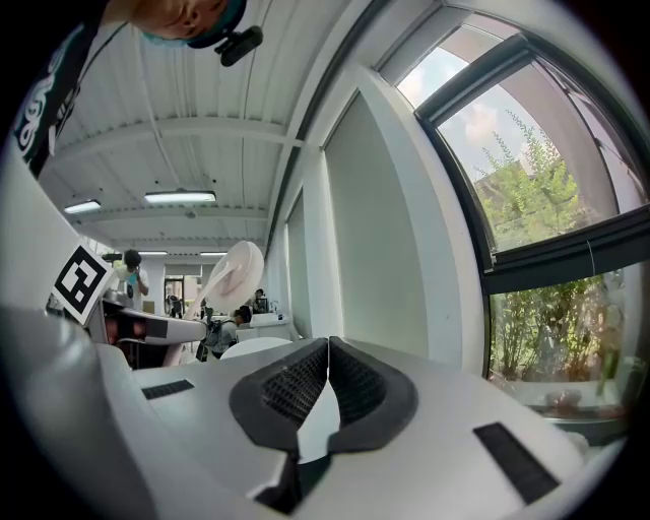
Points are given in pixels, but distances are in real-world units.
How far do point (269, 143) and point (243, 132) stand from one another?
47.7cm

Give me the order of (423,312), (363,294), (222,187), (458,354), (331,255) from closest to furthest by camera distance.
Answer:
1. (458,354)
2. (423,312)
3. (363,294)
4. (331,255)
5. (222,187)

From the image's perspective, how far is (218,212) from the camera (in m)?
3.013

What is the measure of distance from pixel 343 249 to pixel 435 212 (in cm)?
84.2

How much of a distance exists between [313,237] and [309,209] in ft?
0.978

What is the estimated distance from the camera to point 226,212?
3081mm

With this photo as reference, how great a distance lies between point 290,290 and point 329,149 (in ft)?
8.384

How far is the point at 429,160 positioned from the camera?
374 mm

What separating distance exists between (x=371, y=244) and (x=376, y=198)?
266 mm

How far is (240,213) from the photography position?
3193 millimetres

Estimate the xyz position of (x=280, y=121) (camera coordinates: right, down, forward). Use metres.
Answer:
(-0.559, -1.676, 1.437)

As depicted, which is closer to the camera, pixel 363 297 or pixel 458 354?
pixel 458 354

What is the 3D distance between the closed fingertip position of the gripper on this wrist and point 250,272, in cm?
17.1

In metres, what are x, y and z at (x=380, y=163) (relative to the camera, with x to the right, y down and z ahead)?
(0.305, -0.557, 0.769)

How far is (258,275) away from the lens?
23.9 cm

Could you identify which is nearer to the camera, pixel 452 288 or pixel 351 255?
pixel 452 288

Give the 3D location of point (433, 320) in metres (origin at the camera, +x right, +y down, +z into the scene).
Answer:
(0.261, 0.149, 0.321)

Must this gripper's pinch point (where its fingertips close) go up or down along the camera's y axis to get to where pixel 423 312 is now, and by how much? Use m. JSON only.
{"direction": "down", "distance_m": 0.164}

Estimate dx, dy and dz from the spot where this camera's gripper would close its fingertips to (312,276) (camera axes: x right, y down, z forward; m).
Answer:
(-0.119, 0.089, 1.188)

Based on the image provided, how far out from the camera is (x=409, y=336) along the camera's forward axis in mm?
613

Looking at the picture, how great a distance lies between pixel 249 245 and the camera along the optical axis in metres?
0.251

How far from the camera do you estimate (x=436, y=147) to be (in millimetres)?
496

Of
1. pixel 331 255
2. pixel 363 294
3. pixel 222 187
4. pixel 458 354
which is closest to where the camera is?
pixel 458 354

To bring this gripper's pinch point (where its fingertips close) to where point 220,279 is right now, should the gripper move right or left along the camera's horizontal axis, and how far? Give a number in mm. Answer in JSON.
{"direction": "left", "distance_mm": 170}

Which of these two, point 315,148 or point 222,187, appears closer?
point 315,148

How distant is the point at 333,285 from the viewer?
1206mm

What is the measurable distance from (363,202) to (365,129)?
1.800 ft
